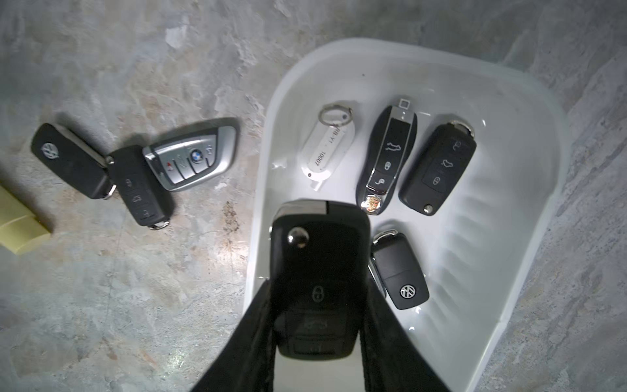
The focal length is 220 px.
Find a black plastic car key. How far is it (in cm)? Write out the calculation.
Location: (59, 149)
Edge pixels: (61, 178), (88, 145)
Apparent span = √((88 − 61)² + (178 − 145)²) = 43 px
Physical span ≈ 3.7 cm
Depth = focal length × physical span ÷ apparent span = 220 × 3.7 ÷ 43 = 18.9 cm
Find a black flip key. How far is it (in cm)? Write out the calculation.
Location: (149, 202)
Edge pixels: (122, 199), (156, 178)
Apparent span = √((156 − 122)² + (199 − 178)²) = 40 px
Physical span ≈ 3.3 cm
Depth = focal length × physical span ÷ apparent span = 220 × 3.3 ÷ 40 = 18.1 cm
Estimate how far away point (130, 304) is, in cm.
21.7
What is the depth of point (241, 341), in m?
0.063
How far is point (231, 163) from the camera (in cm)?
19.4
